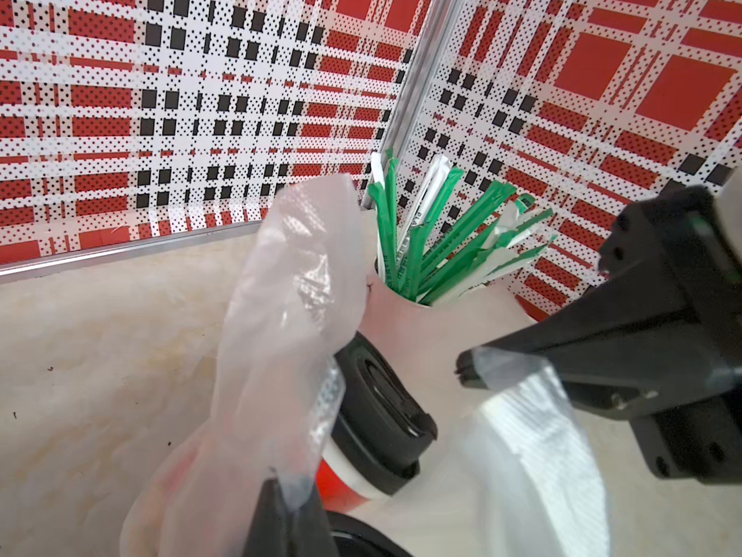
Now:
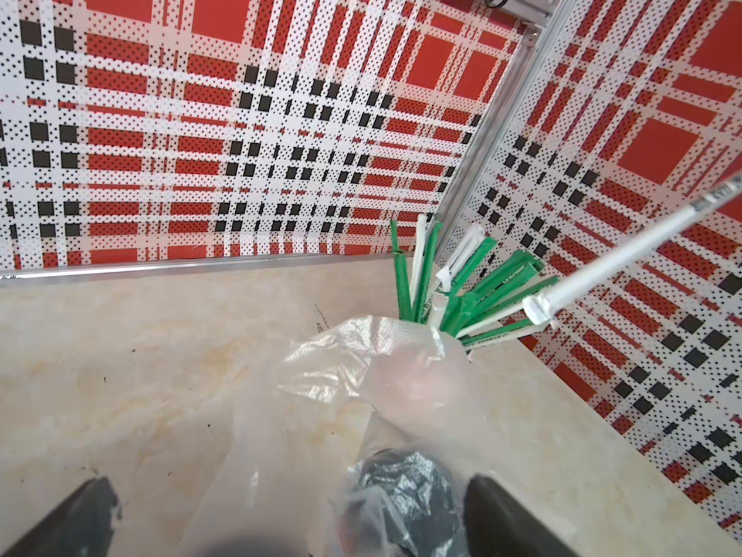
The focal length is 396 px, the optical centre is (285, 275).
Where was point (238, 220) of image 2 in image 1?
[163, 191]
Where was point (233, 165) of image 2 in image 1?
[148, 122]
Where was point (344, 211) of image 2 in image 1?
[282, 169]
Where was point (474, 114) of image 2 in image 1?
[405, 49]
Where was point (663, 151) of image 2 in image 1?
[597, 65]
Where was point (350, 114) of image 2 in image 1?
[279, 52]
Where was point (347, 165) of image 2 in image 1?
[281, 115]
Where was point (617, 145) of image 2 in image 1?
[553, 65]
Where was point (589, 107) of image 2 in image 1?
[520, 29]
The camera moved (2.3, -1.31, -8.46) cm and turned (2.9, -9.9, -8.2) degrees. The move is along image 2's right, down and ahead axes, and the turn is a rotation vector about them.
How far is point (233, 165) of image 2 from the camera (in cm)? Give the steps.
In image 1: (148, 122)
Lens distortion: small, but non-square pixels can throw off triangulation
Depth by eye ≈ 62.1 cm
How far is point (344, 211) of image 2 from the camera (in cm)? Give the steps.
In image 1: (282, 169)
Lens distortion: small
With the camera's turn undone = (282, 169) rotated by (-2.9, 9.9, 8.2) degrees = (364, 194)
Parallax in x = 364 - 344 = 20 px
Pixels from centre = 364 - 285 = 79 px
Depth = (focal length * move right - pixels from centre * move ahead) / parallax = (396 * 2.3 - 79 * (-8.46)) / 20 = (910.8 - (-668.34)) / 20 = 1579.14 / 20 = 79.0 cm
